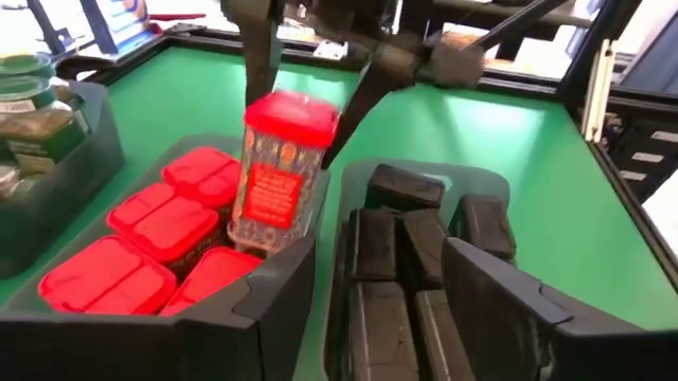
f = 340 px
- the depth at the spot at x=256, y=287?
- 2.8 inches.
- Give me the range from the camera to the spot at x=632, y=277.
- 12.6 inches.
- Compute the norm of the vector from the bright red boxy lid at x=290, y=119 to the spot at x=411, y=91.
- 16.8 inches.
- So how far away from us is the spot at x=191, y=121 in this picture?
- 18.5 inches.
